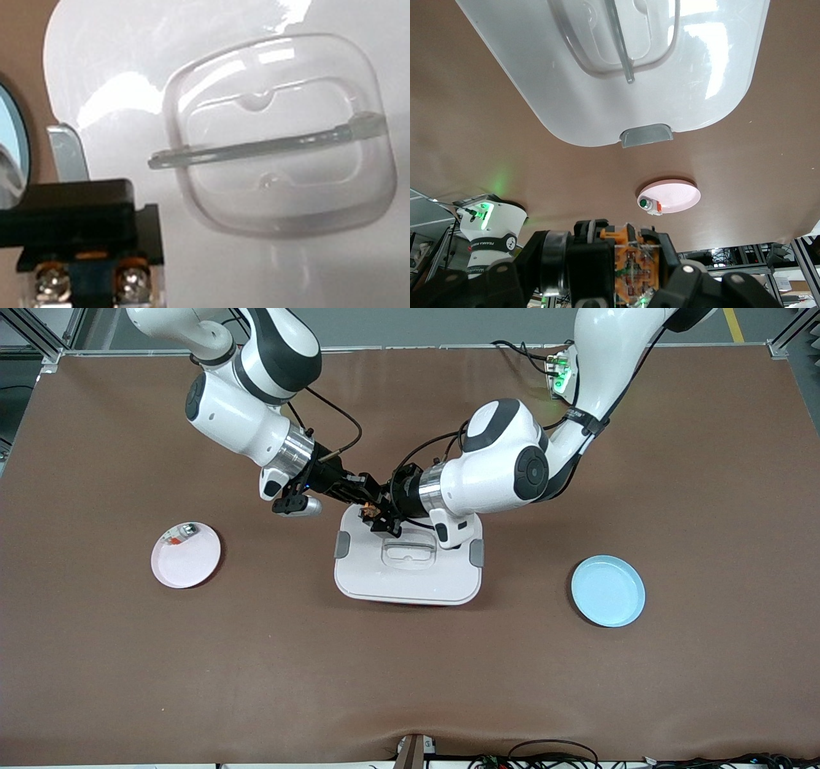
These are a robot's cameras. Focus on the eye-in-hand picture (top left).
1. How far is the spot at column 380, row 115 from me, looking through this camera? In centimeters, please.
27.0 centimeters.
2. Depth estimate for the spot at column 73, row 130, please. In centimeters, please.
38.4 centimeters.
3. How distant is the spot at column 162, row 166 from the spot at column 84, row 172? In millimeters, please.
71 millimeters.
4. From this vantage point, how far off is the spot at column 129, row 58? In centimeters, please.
34.9 centimeters.
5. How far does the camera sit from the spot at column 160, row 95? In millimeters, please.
341 millimeters.
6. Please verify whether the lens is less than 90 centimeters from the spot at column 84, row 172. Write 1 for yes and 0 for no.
1
